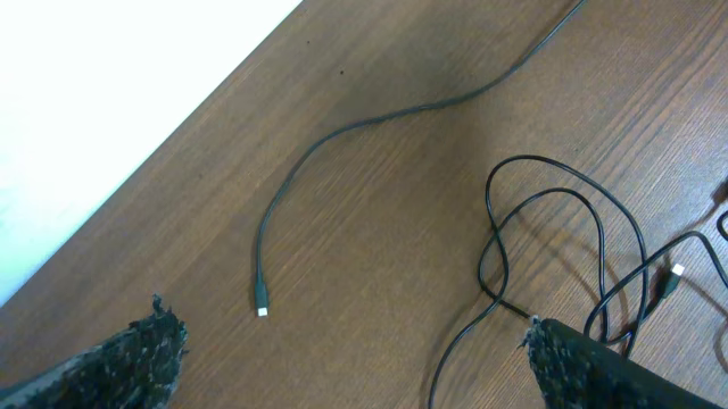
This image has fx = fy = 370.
How far does the camera sit from the point at (449, 24)?
=> Looks like 41.7 centimeters.
Need depth of the point at (612, 97) from the camera.
=> 34.9 centimeters from the camera.
camera to the point at (444, 213) distance pls
=> The depth is 34.5 centimeters.
